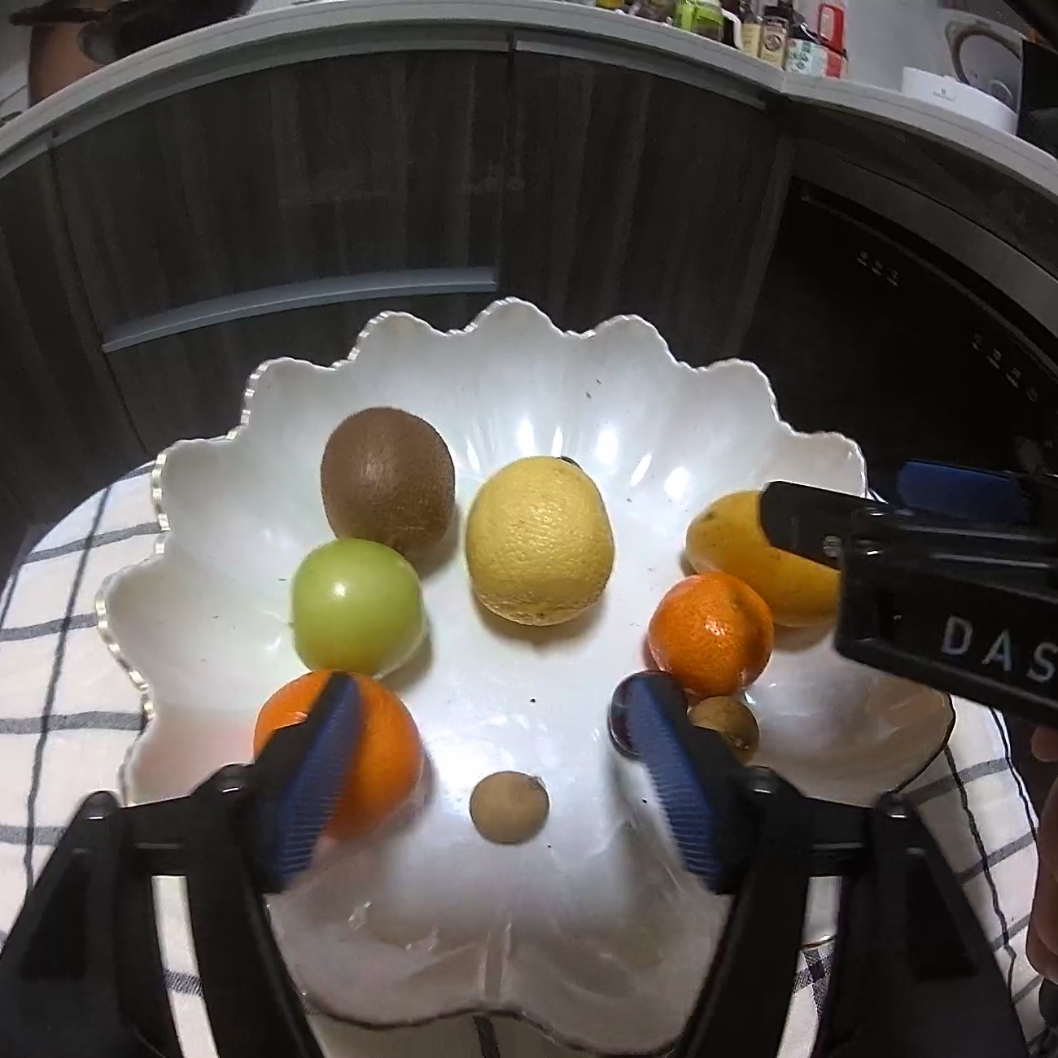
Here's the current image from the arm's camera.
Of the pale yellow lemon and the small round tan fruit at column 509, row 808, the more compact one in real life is the small round tan fruit.
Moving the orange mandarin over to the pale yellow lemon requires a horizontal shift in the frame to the left.
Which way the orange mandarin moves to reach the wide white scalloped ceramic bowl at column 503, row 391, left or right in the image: left.
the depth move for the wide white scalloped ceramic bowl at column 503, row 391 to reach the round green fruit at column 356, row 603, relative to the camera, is closer
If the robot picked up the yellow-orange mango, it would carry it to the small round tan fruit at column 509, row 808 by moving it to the left in the frame.
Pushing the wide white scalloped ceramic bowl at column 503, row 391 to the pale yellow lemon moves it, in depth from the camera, closer
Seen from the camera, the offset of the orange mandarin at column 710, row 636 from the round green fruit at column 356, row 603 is 0.113 meters right, 0.013 meters down and 0.010 meters forward.
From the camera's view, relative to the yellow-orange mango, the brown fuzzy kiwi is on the left.
